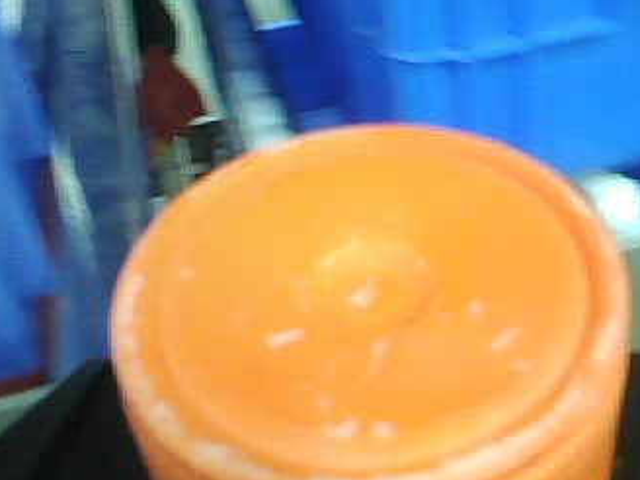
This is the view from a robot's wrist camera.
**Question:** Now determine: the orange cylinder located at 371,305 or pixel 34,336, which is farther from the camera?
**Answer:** pixel 34,336

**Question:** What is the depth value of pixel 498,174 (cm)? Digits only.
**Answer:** 9.6

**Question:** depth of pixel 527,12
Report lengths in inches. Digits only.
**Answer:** 14.4

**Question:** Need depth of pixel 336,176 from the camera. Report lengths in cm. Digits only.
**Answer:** 9.6

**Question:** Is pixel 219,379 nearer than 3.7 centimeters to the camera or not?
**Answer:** no

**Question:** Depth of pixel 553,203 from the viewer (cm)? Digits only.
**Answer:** 9.3

